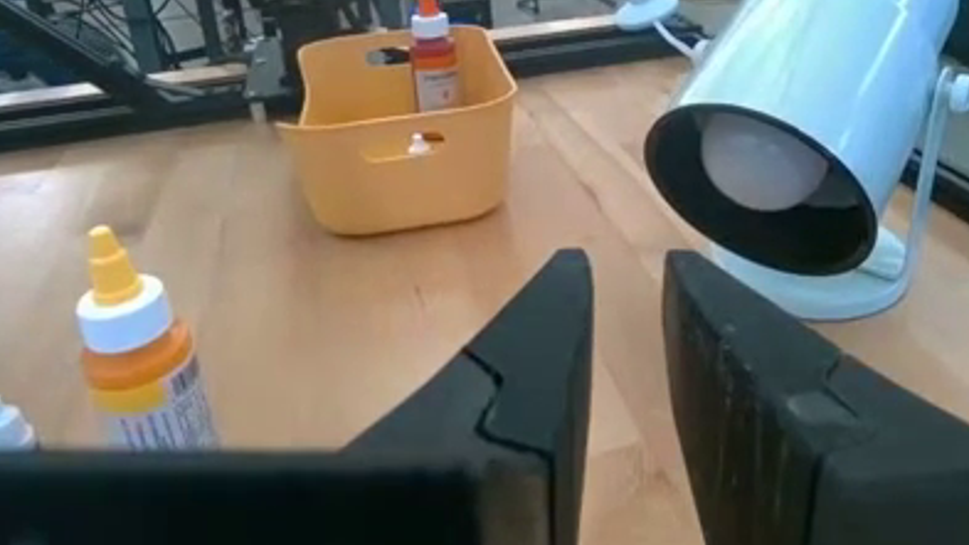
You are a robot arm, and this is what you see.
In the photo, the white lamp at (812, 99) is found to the right of the gripper.
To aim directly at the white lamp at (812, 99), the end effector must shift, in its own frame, down.
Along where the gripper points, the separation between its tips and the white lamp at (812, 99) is 21.5 cm.
